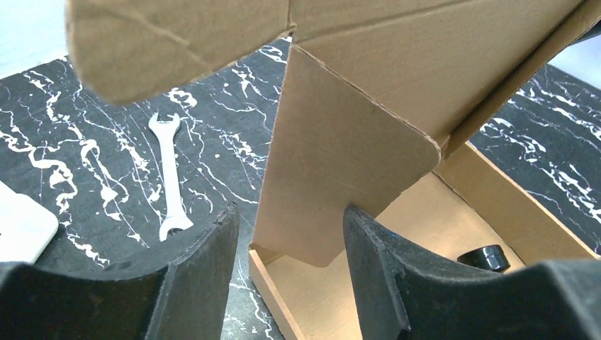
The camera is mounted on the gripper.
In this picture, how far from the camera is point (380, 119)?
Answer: around 102 mm
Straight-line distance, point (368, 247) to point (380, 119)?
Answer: around 43 mm
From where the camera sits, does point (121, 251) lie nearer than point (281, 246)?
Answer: no
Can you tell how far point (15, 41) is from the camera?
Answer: around 395 mm
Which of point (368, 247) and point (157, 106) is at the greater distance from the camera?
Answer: point (157, 106)
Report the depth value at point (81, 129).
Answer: around 368 mm
